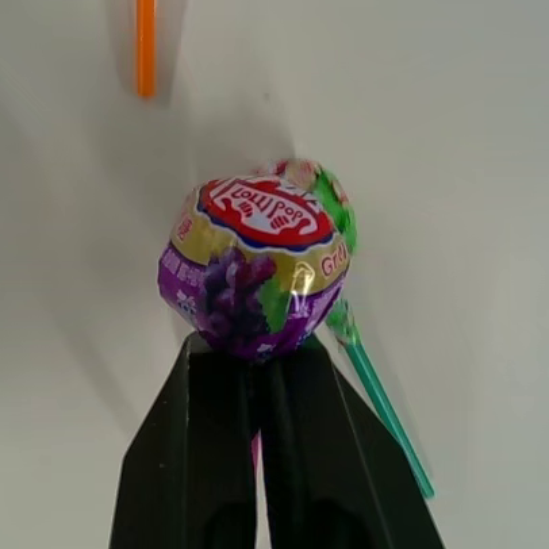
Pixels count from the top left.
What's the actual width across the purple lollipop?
2.7 centimeters.
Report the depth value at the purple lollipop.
7.5 centimeters.
